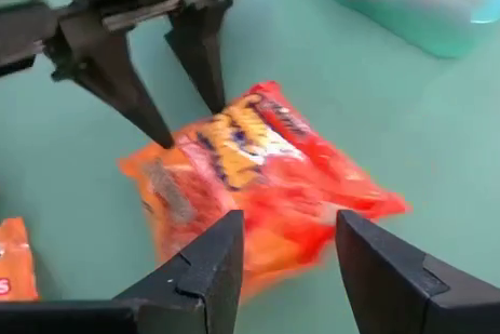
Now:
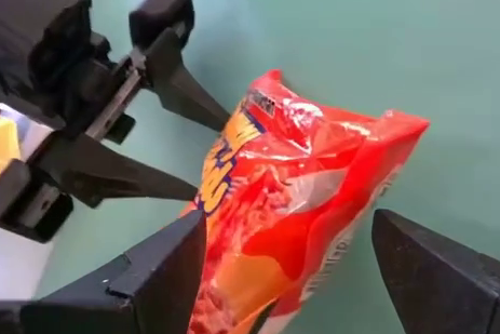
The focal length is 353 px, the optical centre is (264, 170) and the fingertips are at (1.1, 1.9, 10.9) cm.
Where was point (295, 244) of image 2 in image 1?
[317, 243]
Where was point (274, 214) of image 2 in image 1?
[306, 218]
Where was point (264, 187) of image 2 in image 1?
[299, 196]
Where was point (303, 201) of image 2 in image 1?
[331, 219]
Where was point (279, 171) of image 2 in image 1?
[314, 191]
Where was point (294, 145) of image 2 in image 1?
[326, 177]
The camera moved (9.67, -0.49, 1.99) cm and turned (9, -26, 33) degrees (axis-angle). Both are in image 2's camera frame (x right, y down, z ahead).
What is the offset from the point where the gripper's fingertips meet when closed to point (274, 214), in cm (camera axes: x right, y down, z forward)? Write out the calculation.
Match in image 1: (306, 218)
Lens distortion: small
Corrected for the turn = (306, 218) rotated by (-9, 26, -33) degrees = (530, 198)
Disparity in x = 530 - 274 = 256 px
Pixels from centre = 530 - 264 = 266 px
Depth = (focal length * move right - pixels from centre * move ahead) / disparity = (353 * 9.67 - 266 * 1.99) / 256 = (3413.51 - 529.34) / 256 = 2884.17 / 256 = 11.3 cm
Right of the camera = (x - centre x) * depth / focal length = (274 - 264) * 11.3 / 353 = 0.3 cm
Down from the camera = (y - centre y) * depth / focal length = (214 - 170) * 11.3 / 353 = 1.4 cm
From the fingertips = (right, down, depth) - fingertips = (0.3, 1.4, 11.3) - (1.1, 1.9, 10.9) = (-0.8, -0.5, 0.4) cm
Would closing now pinch that exact spot? yes
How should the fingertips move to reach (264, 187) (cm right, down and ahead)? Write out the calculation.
Match in image 1: (299, 196)
Lens distortion: small
Corrected for the turn = (299, 196) rotated by (-9, 26, -33) degrees = (503, 180)
Disparity in x = 503 - 264 = 239 px
Pixels from centre = 503 - 264 = 239 px
Depth = (focal length * move right - pixels from centre * move ahead) / disparity = (353 * 9.67 - 239 * 1.99) / 239 = (3413.51 - 475.61) / 239 = 2937.9 / 239 = 12.3 cm
Right of the camera = (x - centre x) * depth / focal length = (264 - 264) * 12.3 / 353 = 0.0 cm
Down from the camera = (y - centre y) * depth / focal length = (187 - 170) * 12.3 / 353 = 0.6 cm
From the fingertips = (right, down, depth) - fingertips = (0.0, 0.6, 12.3) - (1.1, 1.9, 10.9) = (-1.1, -1.3, 1.4) cm
Would closing now pinch that exact spot? no
